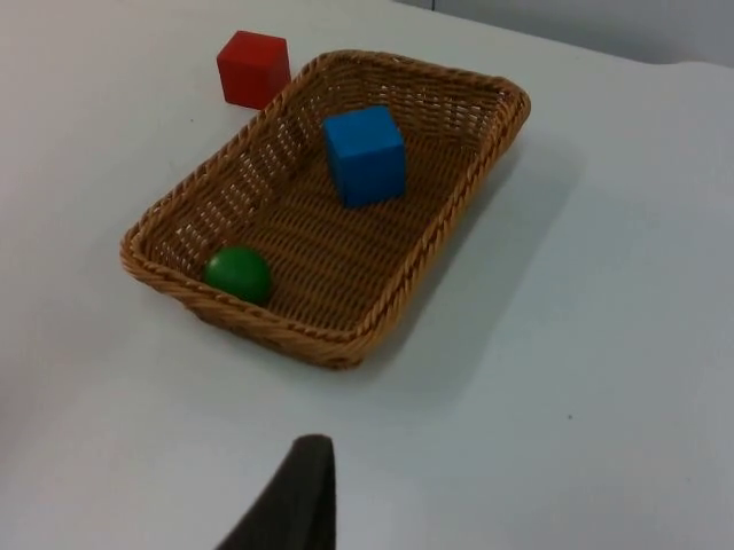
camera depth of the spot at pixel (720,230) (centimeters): 54.1
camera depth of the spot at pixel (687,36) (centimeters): 69.6
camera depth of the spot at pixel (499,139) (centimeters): 51.7
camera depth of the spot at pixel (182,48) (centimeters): 72.0
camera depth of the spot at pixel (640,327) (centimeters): 48.3
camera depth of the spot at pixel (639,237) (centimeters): 53.7
